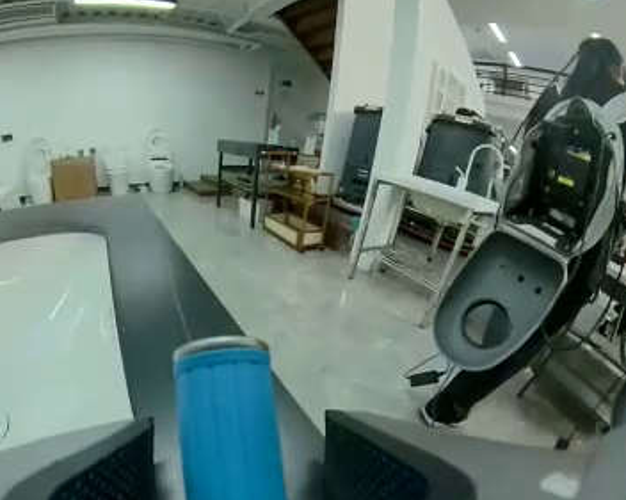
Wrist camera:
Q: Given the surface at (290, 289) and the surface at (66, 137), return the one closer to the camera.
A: surface at (290, 289)
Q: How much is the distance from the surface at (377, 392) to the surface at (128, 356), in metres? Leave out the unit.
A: 1.22
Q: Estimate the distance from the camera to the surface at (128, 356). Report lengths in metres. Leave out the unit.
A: 0.13
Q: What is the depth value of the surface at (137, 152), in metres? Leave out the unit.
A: 3.76
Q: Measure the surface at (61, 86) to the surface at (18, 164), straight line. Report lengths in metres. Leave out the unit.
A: 1.38
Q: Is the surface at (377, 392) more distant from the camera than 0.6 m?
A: Yes
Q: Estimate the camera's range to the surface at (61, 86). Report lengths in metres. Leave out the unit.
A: 2.62
